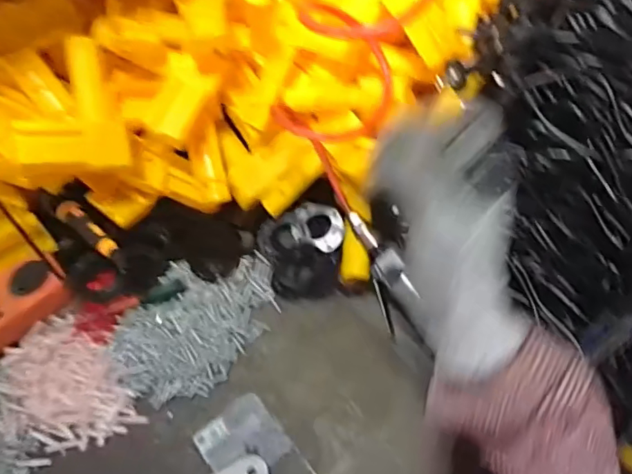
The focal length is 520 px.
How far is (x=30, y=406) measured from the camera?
0.501m

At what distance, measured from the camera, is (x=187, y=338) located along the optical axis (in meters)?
0.535

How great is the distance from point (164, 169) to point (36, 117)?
13.7 cm

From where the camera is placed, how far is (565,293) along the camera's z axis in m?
0.511

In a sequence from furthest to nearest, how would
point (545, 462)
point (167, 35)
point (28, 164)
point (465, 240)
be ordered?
point (167, 35), point (28, 164), point (545, 462), point (465, 240)

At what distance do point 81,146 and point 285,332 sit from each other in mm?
276

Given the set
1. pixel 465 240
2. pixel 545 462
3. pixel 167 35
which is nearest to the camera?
pixel 465 240

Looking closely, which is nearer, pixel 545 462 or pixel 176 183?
pixel 545 462

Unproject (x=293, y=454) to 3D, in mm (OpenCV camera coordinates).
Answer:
(-21, 200, 476)

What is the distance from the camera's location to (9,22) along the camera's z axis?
0.537m

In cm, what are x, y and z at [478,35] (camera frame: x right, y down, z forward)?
(14.7, -18.2, 47.2)

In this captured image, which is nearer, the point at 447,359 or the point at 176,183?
the point at 447,359

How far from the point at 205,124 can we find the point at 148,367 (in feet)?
0.877

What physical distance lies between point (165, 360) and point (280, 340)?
0.117m

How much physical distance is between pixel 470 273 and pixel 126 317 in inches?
15.22

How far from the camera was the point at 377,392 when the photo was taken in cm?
52.0

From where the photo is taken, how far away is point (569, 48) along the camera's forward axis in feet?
1.508

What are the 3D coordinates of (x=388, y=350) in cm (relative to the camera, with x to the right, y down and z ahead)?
(7.5, 11.7, 53.2)

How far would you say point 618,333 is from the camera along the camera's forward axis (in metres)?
0.477

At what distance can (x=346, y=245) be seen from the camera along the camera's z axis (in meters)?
0.572

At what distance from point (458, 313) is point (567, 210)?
0.946ft

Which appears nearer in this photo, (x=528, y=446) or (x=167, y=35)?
(x=528, y=446)

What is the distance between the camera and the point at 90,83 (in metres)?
0.549
